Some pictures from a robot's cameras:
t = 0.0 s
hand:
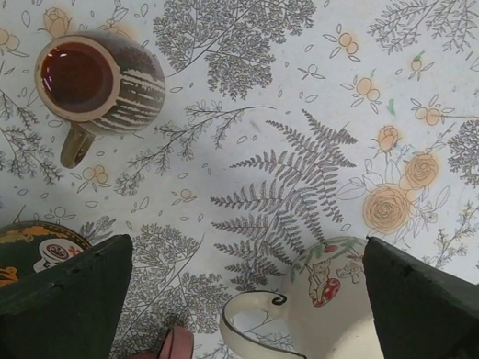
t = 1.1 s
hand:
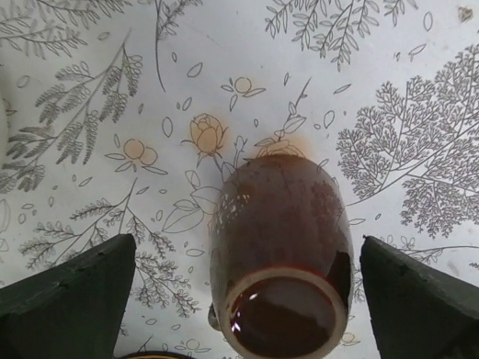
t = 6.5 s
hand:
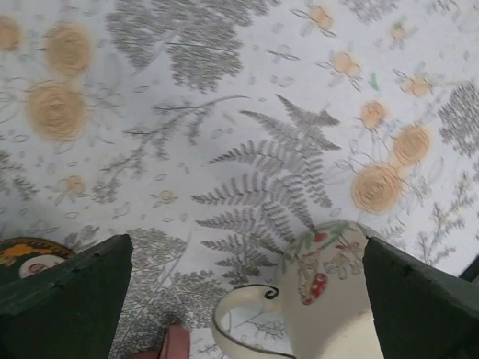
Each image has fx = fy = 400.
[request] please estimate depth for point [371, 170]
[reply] 29.7 cm.
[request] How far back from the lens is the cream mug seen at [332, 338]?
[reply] 20.5 cm.
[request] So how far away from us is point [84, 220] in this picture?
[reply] 29.3 cm.
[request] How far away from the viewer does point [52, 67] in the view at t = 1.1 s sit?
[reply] 19.3 cm.
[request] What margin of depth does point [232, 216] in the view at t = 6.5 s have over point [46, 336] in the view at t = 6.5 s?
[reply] 21.2 cm.
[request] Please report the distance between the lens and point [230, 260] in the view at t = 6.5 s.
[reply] 31.0 cm.
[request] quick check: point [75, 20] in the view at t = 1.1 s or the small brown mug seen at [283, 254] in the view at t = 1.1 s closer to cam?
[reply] The small brown mug seen at [283, 254] in the view at t = 1.1 s.
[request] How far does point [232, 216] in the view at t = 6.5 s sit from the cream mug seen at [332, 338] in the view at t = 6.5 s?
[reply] 12.3 cm.
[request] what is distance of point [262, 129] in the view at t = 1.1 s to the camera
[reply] 19.5 cm.
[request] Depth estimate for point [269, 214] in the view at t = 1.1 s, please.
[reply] 14.5 cm.
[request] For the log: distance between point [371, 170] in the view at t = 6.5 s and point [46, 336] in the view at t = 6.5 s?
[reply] 25.7 cm.
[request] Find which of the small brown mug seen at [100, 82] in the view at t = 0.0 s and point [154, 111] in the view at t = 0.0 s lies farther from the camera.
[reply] Point [154, 111] in the view at t = 0.0 s.
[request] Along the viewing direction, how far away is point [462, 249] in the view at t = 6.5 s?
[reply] 32.1 cm.
